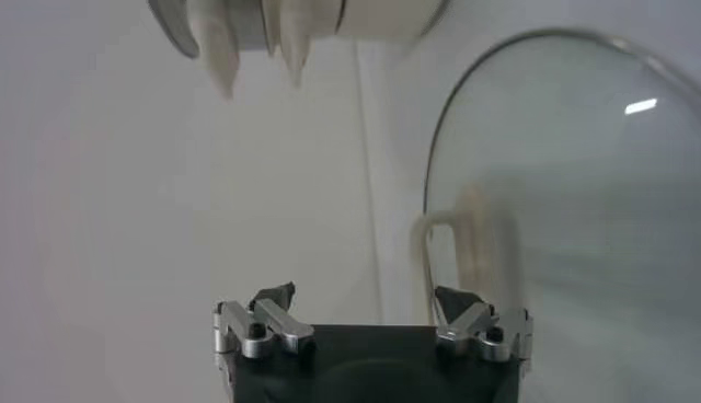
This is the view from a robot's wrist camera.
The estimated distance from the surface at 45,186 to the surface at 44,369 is 293 mm.
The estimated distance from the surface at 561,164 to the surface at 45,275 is 725 mm.
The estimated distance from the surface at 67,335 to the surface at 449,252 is 622 mm.
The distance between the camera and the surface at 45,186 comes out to 566 mm.
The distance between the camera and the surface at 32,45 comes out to 555 mm.
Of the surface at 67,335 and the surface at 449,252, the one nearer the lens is the surface at 449,252.
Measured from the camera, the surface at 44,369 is 574 mm away.
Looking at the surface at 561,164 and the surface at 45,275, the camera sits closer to the surface at 561,164.
